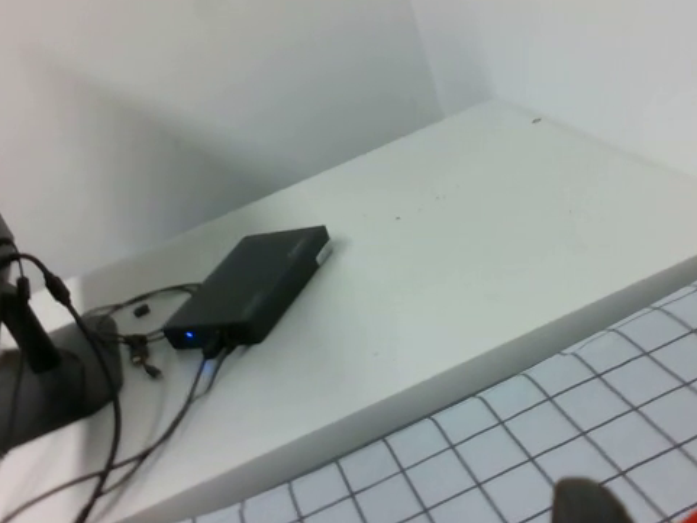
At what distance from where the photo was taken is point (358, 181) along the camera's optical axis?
45.30 inches

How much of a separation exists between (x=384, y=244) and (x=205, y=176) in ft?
1.370

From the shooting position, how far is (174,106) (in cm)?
121.9

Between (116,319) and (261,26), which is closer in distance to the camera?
(116,319)

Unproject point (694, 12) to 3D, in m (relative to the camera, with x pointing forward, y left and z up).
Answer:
(0.741, -0.287, 0.207)

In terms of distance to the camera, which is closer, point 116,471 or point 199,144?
point 116,471

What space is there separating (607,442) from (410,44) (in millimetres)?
871

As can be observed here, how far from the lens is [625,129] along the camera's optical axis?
930mm

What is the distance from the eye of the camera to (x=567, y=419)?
0.598 m

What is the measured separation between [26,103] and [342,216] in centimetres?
44.3

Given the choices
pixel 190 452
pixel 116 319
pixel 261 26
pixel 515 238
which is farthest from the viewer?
pixel 261 26

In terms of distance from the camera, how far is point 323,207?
1108 millimetres

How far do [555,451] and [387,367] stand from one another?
20.0cm

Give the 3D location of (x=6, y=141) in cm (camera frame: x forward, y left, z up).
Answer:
(116.4, 44.6, 15.7)

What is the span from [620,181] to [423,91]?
0.512 meters

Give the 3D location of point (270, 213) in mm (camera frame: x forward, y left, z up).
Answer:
(1154, 103, 63)

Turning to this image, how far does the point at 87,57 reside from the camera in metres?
1.153

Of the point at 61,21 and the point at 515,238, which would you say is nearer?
the point at 515,238

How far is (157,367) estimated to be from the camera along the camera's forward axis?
2.812 feet

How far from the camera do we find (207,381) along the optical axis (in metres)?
0.813

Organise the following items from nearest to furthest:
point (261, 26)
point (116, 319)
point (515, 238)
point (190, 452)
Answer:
point (190, 452)
point (515, 238)
point (116, 319)
point (261, 26)

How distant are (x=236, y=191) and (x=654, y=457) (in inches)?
34.29

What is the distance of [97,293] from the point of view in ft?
3.616
